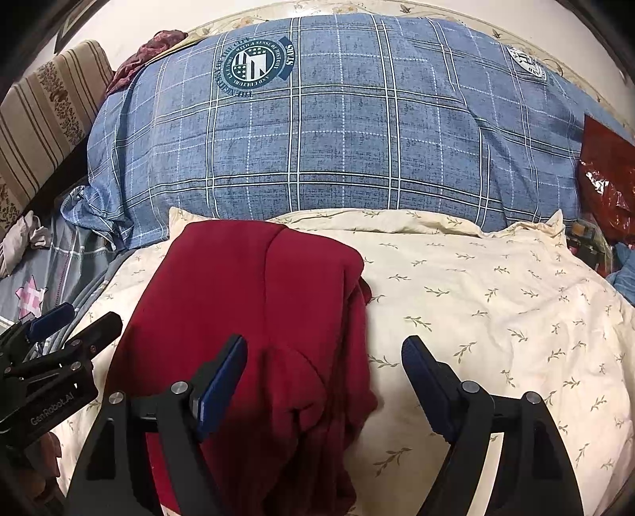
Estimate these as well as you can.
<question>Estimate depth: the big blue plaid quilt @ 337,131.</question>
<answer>13.2 inches</answer>
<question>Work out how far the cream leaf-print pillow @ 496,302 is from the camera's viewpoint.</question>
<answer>8.4 inches</answer>
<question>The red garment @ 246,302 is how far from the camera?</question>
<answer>6.5 inches</answer>
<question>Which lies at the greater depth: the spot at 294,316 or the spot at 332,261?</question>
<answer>The spot at 332,261</answer>
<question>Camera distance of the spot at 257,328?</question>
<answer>5.8 inches</answer>
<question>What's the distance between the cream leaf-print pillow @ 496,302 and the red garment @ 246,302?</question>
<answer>9.7 inches</answer>
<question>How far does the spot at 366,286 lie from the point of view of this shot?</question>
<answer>9.2 inches</answer>
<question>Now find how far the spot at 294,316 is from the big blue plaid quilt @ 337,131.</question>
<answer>12.2 inches</answer>
